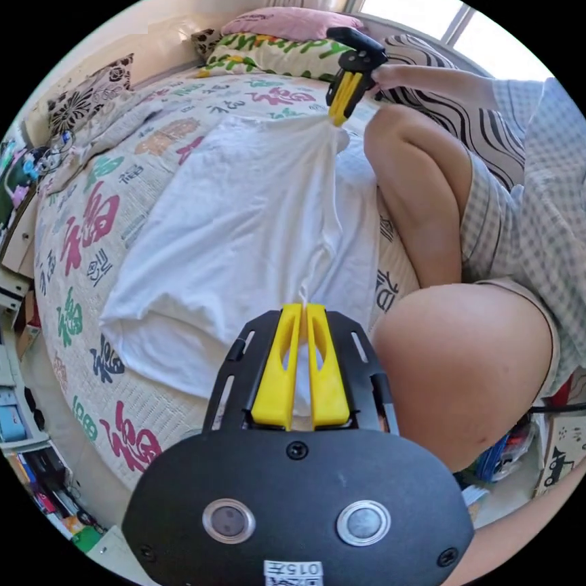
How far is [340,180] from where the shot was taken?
331 mm

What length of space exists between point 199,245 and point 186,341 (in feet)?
0.47

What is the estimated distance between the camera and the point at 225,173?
314 millimetres

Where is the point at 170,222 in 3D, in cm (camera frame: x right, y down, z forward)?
(-21.0, -12.0, 27.6)

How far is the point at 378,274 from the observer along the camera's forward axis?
0.29 meters

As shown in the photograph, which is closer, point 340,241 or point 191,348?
point 191,348

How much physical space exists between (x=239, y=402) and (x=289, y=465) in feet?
0.10

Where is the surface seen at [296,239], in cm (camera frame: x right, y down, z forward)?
(0.5, -8.1, 28.2)

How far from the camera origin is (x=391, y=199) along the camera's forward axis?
30.5cm

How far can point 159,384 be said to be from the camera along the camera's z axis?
0.21 m

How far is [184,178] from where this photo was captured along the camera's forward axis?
1.006 feet

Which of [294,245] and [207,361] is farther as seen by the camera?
[294,245]

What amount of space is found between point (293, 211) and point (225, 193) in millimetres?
126

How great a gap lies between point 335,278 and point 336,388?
0.22m

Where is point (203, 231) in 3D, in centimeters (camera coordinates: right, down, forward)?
(-14.0, -9.6, 27.1)

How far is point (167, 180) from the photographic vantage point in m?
0.30

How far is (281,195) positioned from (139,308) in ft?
0.95

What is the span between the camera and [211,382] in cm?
22.4

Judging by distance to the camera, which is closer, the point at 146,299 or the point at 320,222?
the point at 146,299

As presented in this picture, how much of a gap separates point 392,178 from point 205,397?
466mm

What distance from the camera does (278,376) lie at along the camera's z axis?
7.4 cm
